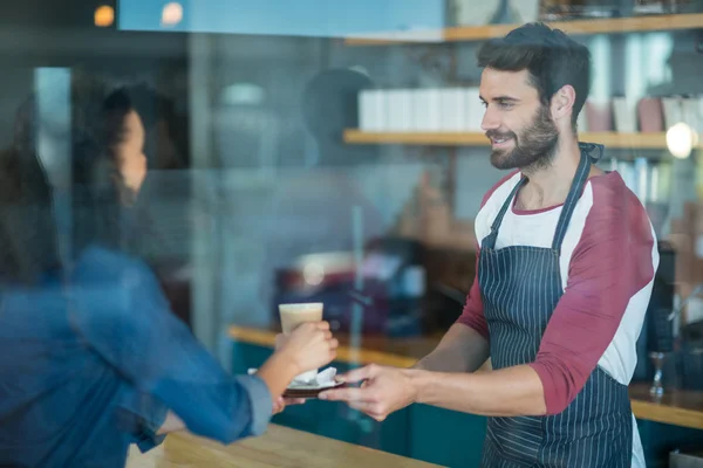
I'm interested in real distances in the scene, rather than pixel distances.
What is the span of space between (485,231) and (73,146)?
72 centimetres

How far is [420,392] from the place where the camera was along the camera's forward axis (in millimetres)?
1451

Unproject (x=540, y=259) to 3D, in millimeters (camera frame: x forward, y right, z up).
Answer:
(1589, 303, -40)

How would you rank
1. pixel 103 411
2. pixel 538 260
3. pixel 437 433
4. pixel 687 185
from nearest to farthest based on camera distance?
1. pixel 103 411
2. pixel 538 260
3. pixel 437 433
4. pixel 687 185

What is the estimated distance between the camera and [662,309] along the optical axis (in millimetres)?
2188

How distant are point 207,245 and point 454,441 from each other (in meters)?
2.23

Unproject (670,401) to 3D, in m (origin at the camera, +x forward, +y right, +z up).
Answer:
(2.11, 0.68, -0.36)

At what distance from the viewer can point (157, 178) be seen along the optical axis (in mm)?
2646

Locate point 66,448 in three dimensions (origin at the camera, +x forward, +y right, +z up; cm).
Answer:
(132, -38, -29)

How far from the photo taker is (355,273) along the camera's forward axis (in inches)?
143

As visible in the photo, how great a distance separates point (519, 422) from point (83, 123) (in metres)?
0.84

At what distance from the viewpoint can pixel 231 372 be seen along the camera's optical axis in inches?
55.4

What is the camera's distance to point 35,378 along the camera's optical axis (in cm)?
134

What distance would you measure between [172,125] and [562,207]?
7.55 ft

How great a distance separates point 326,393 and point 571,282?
0.43m

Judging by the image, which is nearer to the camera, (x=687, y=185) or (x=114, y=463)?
(x=114, y=463)

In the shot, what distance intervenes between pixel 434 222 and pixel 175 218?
92 centimetres

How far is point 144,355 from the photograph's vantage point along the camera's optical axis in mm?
1290

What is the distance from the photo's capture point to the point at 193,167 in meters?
4.32

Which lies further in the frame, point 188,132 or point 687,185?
point 188,132

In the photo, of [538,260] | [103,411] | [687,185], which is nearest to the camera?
[103,411]

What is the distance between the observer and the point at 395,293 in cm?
341

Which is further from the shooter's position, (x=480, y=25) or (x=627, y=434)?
(x=480, y=25)
